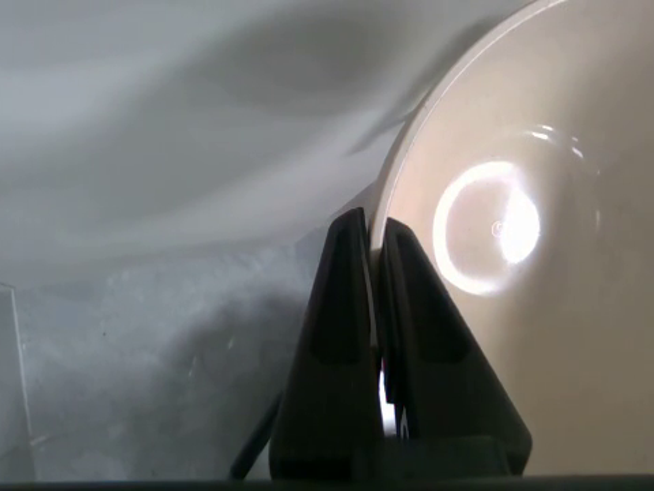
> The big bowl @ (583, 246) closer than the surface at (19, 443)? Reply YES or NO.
YES
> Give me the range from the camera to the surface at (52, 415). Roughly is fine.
26 inches
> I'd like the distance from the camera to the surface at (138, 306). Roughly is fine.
28 inches
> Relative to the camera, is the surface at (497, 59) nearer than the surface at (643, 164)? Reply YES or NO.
YES
